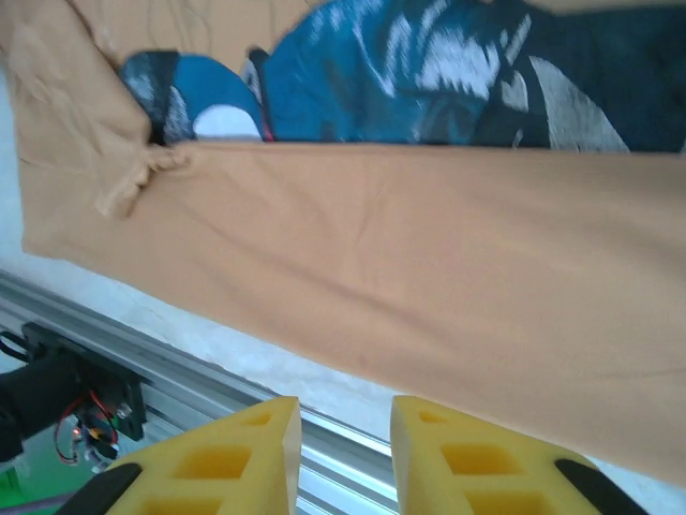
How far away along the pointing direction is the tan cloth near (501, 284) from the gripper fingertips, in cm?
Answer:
approx. 8.3 centimetres
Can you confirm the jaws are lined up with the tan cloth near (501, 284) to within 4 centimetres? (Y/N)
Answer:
N
